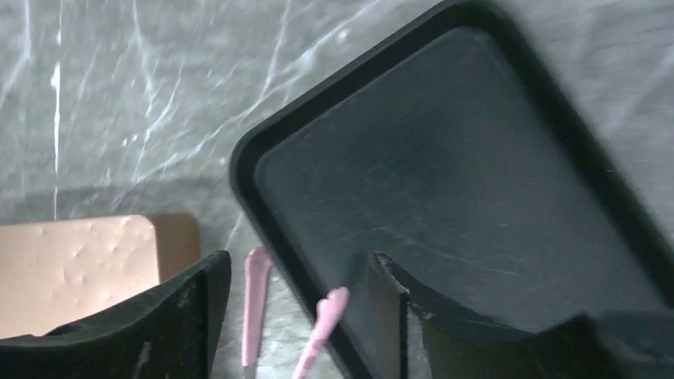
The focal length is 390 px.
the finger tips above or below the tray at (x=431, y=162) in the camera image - Below.
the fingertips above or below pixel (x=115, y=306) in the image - Above.
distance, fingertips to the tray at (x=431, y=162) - 18.8 cm.
